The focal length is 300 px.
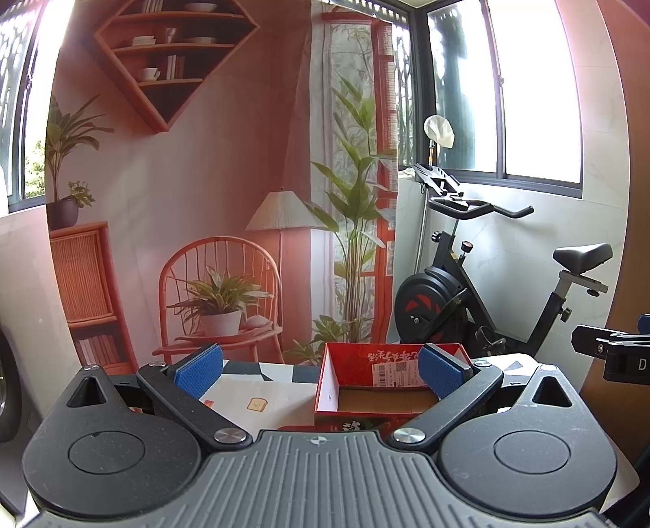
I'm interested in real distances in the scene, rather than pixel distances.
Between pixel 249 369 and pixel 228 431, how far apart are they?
76.7 centimetres

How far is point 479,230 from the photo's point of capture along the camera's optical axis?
140.8cm

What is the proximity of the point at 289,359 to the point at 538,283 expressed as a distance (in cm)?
115.3

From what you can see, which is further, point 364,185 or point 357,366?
point 364,185

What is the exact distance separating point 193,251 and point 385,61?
1.031 m

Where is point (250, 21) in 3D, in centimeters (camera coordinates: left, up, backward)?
(22.6, 83.0, -71.8)

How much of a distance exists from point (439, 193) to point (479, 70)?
0.976 metres

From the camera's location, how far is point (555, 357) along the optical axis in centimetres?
103.2

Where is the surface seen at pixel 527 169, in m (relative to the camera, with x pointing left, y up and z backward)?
(-1.074, 0.539, -1.229)

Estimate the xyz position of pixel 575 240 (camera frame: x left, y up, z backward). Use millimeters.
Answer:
(-1079, 143, -937)

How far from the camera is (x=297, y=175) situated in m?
0.960

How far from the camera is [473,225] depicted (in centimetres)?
143.3

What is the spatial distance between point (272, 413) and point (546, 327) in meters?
0.990

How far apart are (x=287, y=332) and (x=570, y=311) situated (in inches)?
41.72

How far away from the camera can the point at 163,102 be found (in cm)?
69.6

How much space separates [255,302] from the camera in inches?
39.93

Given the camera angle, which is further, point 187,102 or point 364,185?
point 364,185

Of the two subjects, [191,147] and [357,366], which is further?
[191,147]

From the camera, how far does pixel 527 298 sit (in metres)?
1.186

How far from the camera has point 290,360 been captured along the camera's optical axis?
1.138m

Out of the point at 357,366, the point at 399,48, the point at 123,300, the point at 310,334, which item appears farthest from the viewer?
the point at 399,48

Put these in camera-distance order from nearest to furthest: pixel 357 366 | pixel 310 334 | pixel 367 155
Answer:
pixel 357 366 → pixel 367 155 → pixel 310 334

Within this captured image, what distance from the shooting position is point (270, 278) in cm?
101.8
